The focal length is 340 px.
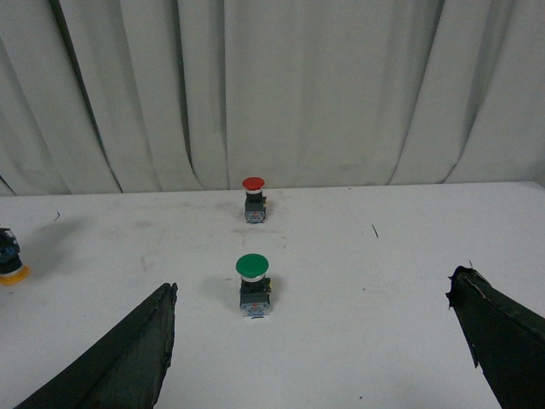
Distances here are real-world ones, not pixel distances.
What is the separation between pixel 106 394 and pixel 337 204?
60.7 centimetres

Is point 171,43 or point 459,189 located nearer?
point 171,43

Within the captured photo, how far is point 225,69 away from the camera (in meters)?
0.563

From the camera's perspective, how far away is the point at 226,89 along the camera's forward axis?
575 millimetres

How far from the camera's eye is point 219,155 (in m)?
0.656

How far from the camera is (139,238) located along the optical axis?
57.3cm

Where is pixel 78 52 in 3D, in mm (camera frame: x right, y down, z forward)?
(-308, -247, 531)

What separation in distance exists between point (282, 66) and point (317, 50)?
0.061 m

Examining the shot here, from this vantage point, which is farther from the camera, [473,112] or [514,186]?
[514,186]

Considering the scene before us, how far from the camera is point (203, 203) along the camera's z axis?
0.668 meters

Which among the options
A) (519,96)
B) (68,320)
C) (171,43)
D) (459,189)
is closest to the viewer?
(68,320)

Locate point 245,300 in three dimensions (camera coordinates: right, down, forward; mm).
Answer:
(-33, 109, 404)

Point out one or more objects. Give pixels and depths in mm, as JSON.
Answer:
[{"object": "red-capped switch", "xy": [252, 198], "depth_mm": 579}]

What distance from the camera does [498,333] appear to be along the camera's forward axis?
8.2 cm

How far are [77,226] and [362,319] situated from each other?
1.686ft

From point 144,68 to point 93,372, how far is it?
1.879 ft

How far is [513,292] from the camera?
44.7 cm

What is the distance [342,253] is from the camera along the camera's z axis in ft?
1.723
